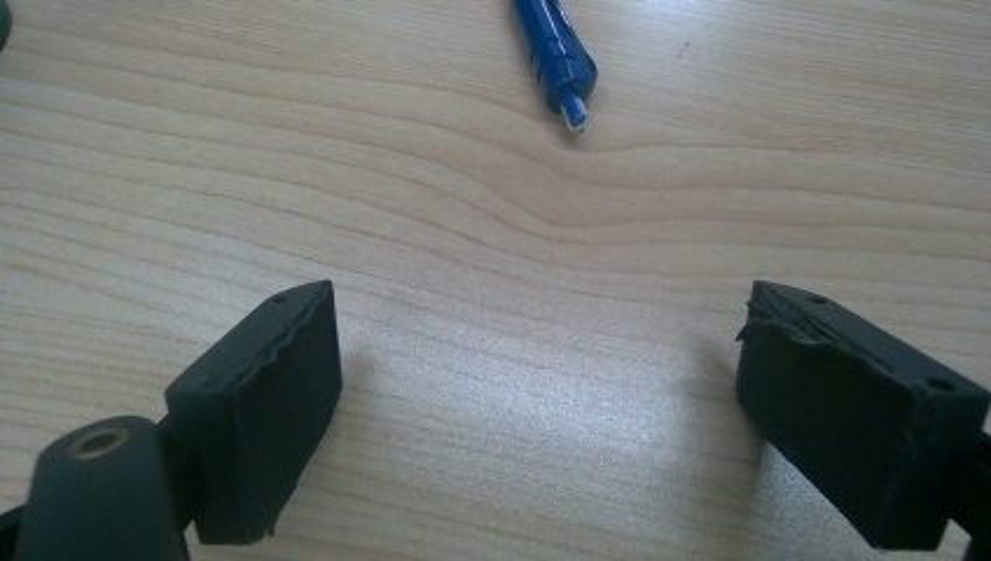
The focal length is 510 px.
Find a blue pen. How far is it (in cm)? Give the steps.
Location: (562, 64)
Endpoints: (537, 70), (585, 52)
Size in the image = sqrt((585 - 537)^2 + (70 - 52)^2) = 51 px
Actual size ≈ 1.4 cm
Depth = focal length * actual size / size in the image = 510 * 1.4 / 51 = 14.0 cm
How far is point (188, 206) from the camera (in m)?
0.124
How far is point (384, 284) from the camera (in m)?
0.113
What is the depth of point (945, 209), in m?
0.122
